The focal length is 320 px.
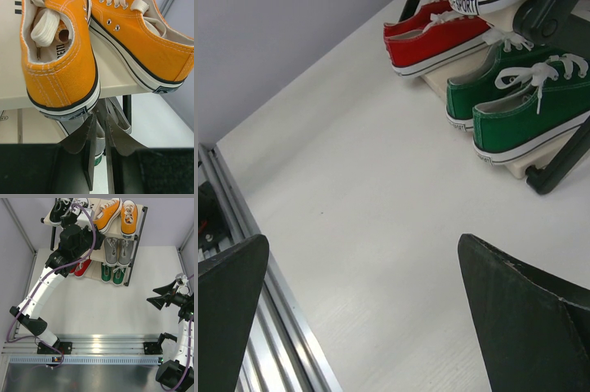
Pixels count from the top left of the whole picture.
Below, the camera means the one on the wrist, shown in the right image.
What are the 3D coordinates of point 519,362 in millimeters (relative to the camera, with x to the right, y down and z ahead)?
(36, 48, 94)

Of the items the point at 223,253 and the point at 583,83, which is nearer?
the point at 223,253

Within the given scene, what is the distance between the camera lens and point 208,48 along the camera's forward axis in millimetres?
739

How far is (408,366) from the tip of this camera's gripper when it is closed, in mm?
256

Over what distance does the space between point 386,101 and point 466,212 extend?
31.0cm

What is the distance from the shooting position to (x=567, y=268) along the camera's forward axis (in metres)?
0.35

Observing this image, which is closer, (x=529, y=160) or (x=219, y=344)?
(x=219, y=344)

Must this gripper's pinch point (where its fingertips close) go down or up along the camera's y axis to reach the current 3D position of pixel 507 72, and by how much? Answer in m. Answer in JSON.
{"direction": "up", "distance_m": 0.167}

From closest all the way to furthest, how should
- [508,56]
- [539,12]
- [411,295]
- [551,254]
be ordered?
[539,12] < [551,254] < [411,295] < [508,56]

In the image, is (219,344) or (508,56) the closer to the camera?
(219,344)

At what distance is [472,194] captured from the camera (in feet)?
1.45

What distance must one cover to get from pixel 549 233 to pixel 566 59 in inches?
7.79

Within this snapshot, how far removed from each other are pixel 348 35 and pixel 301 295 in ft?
2.46

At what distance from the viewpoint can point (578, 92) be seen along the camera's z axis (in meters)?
0.38

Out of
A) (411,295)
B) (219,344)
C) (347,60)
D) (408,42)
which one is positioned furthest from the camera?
(347,60)

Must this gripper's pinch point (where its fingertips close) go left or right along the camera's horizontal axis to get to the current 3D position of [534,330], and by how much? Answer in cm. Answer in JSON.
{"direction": "right", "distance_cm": 5.2}

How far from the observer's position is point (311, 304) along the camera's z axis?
42.8cm

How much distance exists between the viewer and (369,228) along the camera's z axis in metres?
0.47

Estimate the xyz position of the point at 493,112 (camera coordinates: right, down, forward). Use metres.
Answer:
(0.115, -0.097, 0.381)

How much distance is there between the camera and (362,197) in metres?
0.51

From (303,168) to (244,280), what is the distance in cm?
50.8

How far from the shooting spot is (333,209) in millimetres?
514

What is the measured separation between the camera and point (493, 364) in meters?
0.11

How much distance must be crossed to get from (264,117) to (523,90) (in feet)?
2.03

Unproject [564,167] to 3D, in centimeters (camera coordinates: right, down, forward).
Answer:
(19.1, -3.3, 37.3)

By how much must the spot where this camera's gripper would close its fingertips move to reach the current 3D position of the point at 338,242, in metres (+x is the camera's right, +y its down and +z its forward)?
(-0.069, 0.047, 0.325)

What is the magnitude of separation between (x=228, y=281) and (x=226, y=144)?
78.6 cm
